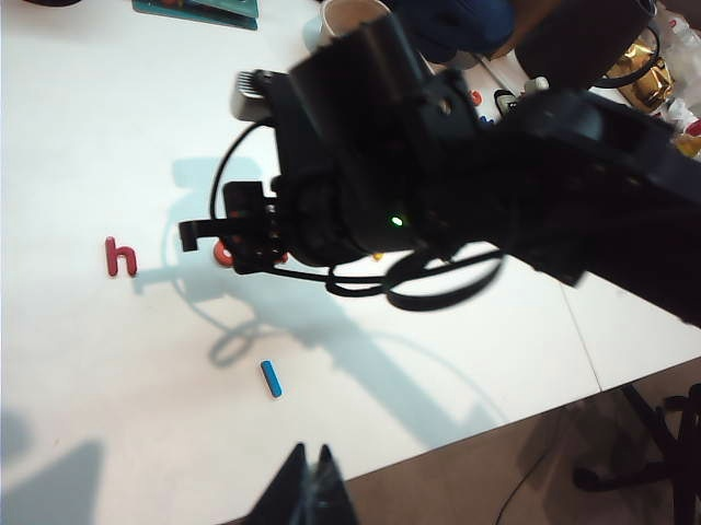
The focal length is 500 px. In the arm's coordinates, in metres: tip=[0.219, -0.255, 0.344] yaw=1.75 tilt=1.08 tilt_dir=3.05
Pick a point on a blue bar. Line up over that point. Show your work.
Blue bar: at (266, 365)
Going straight down, the gripper lands at: (134, 516)
Offset right in the picture ≈ 0.077 m
Offset up in the picture ≈ 0.115 m
Picture right, in the arm's axes = (cos(yaw), sin(yaw)) = (cos(1.75), sin(1.75)) = (-0.178, 0.984)
Picture up, in the arm's axes = (-sin(yaw), cos(yaw)) = (-0.984, -0.178)
Move = offset right × picture right + offset up × picture up = 0.077 × (-0.178, 0.984) + 0.115 × (-0.984, -0.178) = (-0.127, 0.055) m
Target = tip + move = (0.219, -0.255) + (-0.127, 0.055) = (0.092, -0.200) m
Distance to move = √((-0.127)² + 0.055²) = 0.138 m
Already lined up (within 0.02 m)? 0.138 ≥ 0.02, so no
